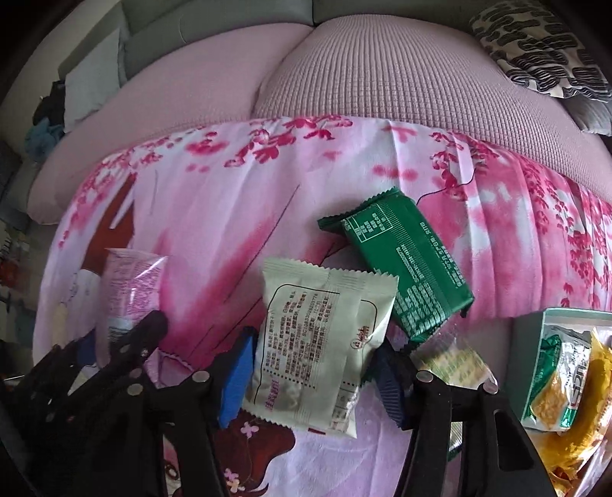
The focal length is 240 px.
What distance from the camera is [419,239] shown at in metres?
0.105

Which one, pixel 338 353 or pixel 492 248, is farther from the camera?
pixel 492 248

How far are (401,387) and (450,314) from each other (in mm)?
44

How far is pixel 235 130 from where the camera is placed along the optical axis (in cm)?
18.4

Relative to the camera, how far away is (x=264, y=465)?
10.1 centimetres

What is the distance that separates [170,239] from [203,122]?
0.629 ft

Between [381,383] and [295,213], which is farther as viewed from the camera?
[295,213]

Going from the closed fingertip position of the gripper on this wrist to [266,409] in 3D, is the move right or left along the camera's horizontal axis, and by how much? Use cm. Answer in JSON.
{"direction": "left", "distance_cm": 2.1}

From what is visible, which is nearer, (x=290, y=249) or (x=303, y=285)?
(x=303, y=285)

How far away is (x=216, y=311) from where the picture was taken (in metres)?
0.133

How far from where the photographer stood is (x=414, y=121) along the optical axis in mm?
172

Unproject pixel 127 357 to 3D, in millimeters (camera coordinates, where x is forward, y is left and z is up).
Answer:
(85, 91, -44)

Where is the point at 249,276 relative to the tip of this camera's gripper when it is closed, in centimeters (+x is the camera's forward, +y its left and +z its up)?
(0.8, 3.7, 3.3)

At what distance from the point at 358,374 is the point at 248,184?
139 millimetres

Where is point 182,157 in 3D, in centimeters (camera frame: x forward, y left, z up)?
(17.9, 12.0, 10.5)

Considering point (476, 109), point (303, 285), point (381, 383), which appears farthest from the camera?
point (476, 109)

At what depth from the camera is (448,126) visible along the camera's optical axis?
0.162 metres

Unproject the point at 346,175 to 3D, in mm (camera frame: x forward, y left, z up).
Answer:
(147, -24, 63)

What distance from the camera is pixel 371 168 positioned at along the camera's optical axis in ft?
0.483

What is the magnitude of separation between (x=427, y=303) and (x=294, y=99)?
0.244 m

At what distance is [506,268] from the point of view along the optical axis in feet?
0.369

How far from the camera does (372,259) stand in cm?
10.6

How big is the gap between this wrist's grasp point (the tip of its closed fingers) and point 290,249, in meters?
0.050

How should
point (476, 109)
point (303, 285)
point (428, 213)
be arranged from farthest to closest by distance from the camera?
1. point (476, 109)
2. point (428, 213)
3. point (303, 285)

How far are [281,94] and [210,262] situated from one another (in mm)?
221

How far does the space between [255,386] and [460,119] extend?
0.890 feet

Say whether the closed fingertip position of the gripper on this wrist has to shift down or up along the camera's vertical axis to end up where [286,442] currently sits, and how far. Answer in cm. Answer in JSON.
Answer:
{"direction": "down", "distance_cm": 6.0}
